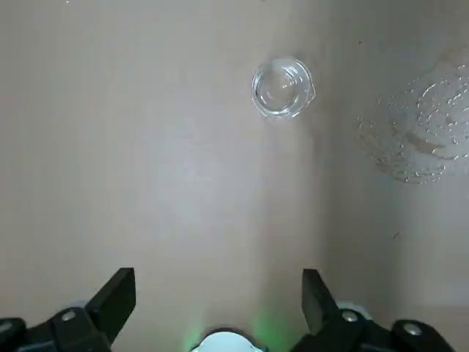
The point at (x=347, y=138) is 0.00 m above the work surface.
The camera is 0.57 m above the work surface.
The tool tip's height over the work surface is 0.43 m.
